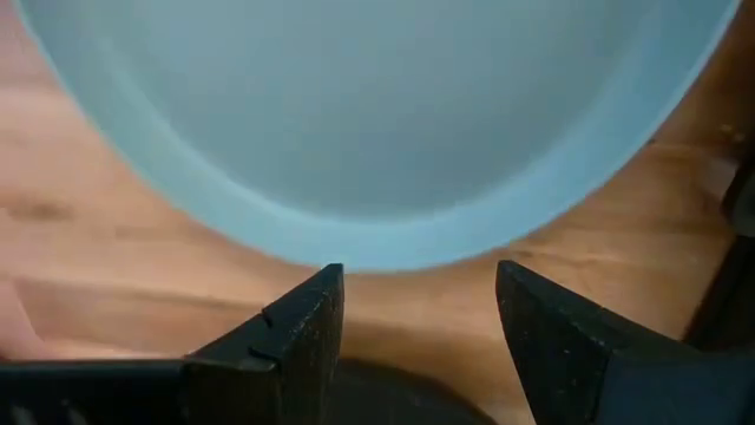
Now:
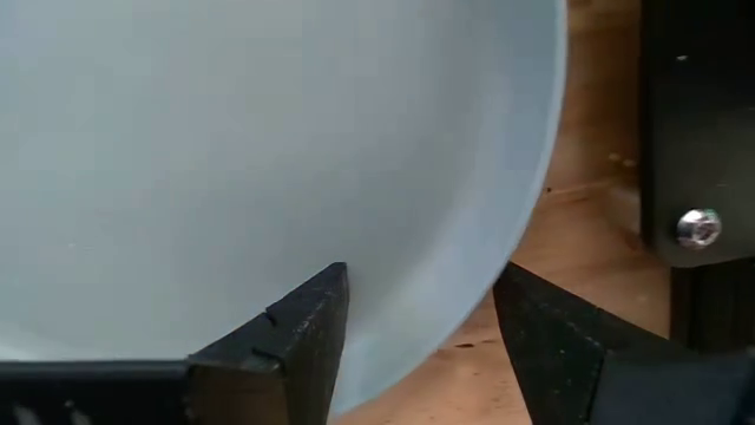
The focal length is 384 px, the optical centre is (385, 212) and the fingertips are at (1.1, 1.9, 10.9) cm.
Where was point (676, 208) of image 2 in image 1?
out of view
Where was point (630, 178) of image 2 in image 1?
[734, 152]
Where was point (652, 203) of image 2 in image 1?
[746, 179]
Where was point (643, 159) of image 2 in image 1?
[751, 136]
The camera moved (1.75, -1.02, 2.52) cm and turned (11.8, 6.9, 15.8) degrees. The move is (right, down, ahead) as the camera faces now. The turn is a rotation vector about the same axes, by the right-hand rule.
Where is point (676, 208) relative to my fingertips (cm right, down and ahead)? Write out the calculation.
Same point in image 1: out of view, so can't triangulate
Depth by eye ≈ 9.8 cm
Right of the camera = (x - centre x) * depth / focal length = (676 - 385) * 9.8 / 384 = 7.4 cm
Down from the camera = (y - centre y) * depth / focal length = (208 - 212) * 9.8 / 384 = -0.1 cm
Offset = (right, down, depth) - fingertips = (7.4, -0.1, 9.8) - (1.1, 1.9, 10.9) = (6.3, -2.0, -1.1) cm
Would the fingertips close on that exact spot? no
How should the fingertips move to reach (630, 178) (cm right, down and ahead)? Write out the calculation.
Same point in image 1: (734, 152)
Lens distortion: small, but the parallax is too slight for a reliable depth
Depth by eye ≈ 11.0 cm
Right of the camera = (x - centre x) * depth / focal length = (630 - 385) * 11.0 / 384 = 7.0 cm
Down from the camera = (y - centre y) * depth / focal length = (178 - 212) * 11.0 / 384 = -1.0 cm
Offset = (right, down, depth) - fingertips = (7.0, -1.0, 11.0) - (1.1, 1.9, 10.9) = (5.9, -2.9, 0.1) cm
Would the fingertips close on that exact spot? no
